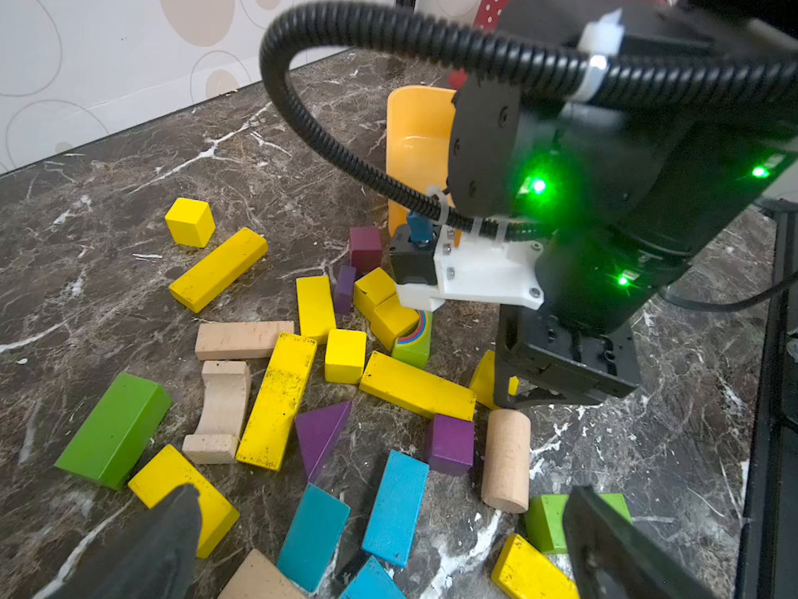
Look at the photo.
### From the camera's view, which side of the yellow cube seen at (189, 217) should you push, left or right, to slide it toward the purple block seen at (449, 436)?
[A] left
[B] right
A

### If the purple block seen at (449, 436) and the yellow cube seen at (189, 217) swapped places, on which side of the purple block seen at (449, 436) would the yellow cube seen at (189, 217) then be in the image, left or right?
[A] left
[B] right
B

